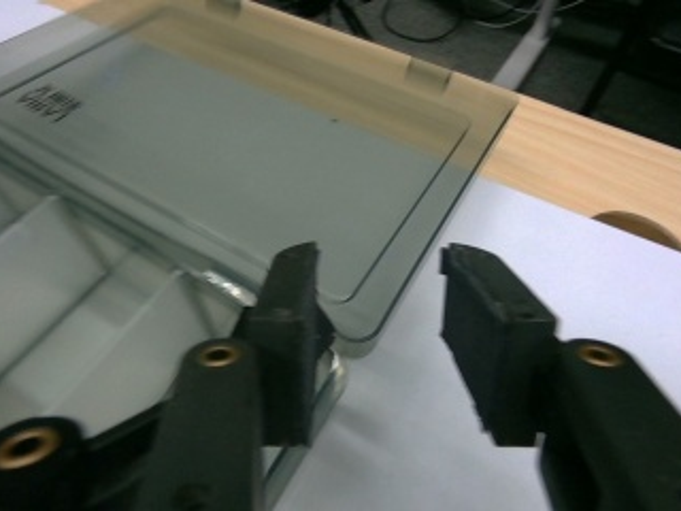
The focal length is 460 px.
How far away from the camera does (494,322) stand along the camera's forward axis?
73 mm

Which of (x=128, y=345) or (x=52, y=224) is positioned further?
(x=52, y=224)

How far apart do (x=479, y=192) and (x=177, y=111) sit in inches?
5.71

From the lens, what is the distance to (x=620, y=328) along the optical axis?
6.30 inches

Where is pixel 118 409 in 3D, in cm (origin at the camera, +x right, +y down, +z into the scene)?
(-5.9, 4.1, 12.2)

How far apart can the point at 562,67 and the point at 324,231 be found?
4.758 ft

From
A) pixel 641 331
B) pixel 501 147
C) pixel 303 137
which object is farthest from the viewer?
pixel 501 147

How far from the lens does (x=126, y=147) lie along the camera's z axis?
20.5 centimetres

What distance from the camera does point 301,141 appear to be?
0.212m

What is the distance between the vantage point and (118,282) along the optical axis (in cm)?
16.6

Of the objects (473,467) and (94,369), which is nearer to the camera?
(94,369)

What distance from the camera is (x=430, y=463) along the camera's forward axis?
136 millimetres

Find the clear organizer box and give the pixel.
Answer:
(22, 309)

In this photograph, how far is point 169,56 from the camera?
245 millimetres

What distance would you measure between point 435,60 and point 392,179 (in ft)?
4.265

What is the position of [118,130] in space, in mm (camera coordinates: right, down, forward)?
(-101, -57, 210)

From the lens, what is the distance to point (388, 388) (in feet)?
0.486

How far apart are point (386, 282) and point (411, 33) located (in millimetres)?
1454
